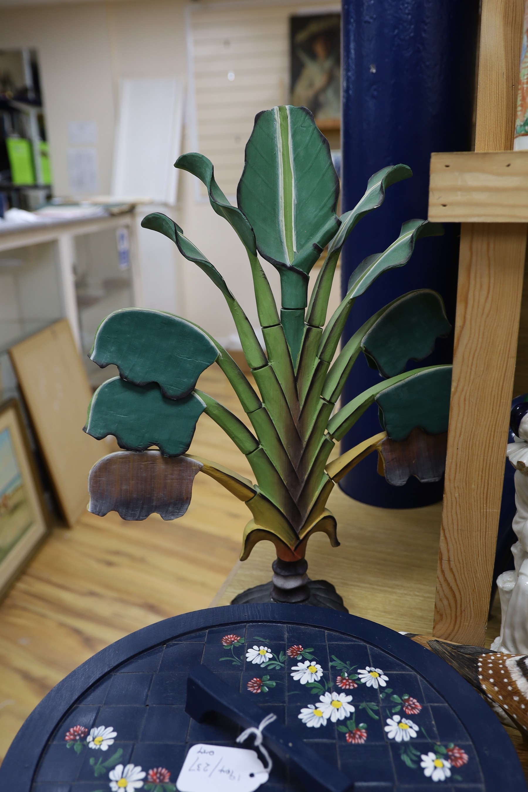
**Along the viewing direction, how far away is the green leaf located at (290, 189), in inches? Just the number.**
46.5

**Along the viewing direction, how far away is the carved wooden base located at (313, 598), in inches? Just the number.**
51.8

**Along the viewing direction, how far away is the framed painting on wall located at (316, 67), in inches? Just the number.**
156.7

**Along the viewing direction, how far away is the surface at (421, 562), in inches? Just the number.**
58.2

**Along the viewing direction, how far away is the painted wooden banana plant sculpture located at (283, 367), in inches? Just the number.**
47.9

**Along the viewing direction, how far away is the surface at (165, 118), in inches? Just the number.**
171.0

